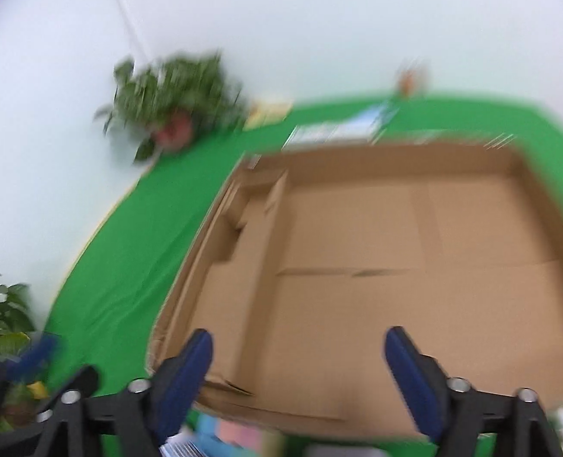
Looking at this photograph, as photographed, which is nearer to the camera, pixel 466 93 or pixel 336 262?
pixel 336 262

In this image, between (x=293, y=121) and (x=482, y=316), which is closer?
(x=482, y=316)

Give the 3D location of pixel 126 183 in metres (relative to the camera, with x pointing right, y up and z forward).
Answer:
(-0.507, 0.160, 0.759)

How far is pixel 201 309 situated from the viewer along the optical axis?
25.7cm

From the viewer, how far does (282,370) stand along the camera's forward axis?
0.22 meters

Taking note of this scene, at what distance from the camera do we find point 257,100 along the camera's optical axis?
812 mm

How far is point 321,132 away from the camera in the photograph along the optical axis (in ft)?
1.94

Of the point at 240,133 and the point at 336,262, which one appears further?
the point at 240,133

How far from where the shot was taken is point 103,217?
67.9 cm

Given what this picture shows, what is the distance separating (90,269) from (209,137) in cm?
55.5

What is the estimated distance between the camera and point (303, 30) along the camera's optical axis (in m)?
0.62

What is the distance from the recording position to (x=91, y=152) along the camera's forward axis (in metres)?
0.62

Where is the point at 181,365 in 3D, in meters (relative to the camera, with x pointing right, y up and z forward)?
(-0.035, -0.046, 0.078)

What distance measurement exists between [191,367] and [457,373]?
21.9cm

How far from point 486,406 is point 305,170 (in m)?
0.37

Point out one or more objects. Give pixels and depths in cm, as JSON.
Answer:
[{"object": "shallow cardboard tray", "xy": [383, 270], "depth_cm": 27.7}]

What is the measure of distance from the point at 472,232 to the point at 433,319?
5.31 inches

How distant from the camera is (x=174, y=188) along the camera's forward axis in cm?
62.6
